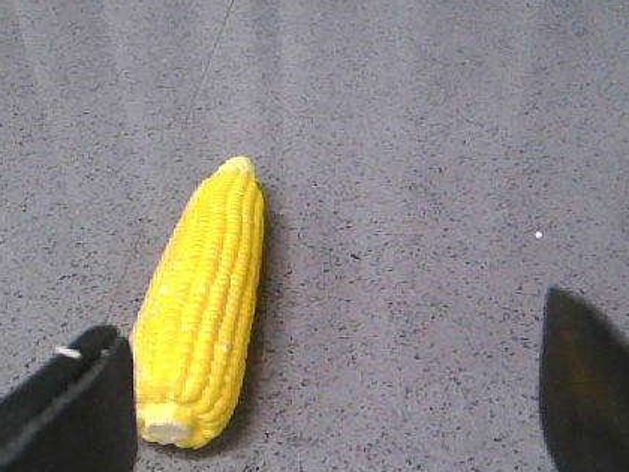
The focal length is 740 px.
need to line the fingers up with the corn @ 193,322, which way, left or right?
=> left
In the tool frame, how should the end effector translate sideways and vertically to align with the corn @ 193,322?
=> 6.0 cm to the left and 9.6 cm down
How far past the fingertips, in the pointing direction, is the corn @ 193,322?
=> about 16.7 cm
